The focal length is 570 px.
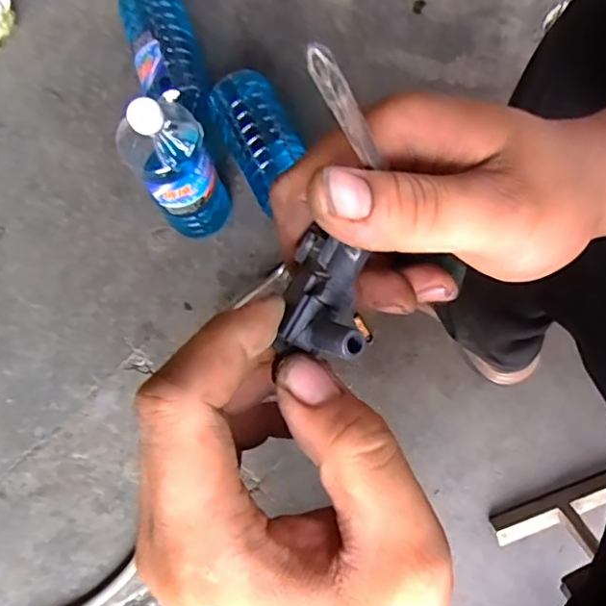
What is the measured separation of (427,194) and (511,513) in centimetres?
67.4

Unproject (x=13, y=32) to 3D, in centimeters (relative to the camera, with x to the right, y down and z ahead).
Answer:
(-48.3, -45.2, 103.6)

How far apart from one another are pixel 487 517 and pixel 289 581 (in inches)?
26.53

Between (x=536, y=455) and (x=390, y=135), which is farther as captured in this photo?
(x=536, y=455)

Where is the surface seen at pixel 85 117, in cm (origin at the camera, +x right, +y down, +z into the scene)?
(-35.1, -29.8, 98.1)

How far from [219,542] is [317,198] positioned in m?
0.099

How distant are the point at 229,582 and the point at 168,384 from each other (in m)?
0.054

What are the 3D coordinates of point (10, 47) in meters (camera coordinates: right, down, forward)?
(-0.489, -0.426, 1.035)

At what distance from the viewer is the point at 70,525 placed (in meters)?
0.770

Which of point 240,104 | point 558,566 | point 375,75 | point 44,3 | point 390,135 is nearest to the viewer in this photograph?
point 390,135

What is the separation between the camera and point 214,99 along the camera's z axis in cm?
87.9

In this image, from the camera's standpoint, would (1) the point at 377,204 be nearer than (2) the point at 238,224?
Yes

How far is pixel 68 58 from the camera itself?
1.018 m

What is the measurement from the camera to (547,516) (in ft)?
2.329

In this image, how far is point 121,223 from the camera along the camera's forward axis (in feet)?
3.003

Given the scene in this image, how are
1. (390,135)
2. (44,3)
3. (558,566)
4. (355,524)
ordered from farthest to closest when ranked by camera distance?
(44,3)
(558,566)
(390,135)
(355,524)

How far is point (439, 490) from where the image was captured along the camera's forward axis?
75.0cm

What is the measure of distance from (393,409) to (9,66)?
0.860 m

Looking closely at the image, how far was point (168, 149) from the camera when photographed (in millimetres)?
719

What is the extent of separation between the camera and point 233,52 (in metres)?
0.998

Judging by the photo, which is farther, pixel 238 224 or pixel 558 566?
pixel 238 224

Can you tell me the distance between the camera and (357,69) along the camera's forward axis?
3.123 ft

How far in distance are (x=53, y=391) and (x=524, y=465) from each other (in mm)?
676
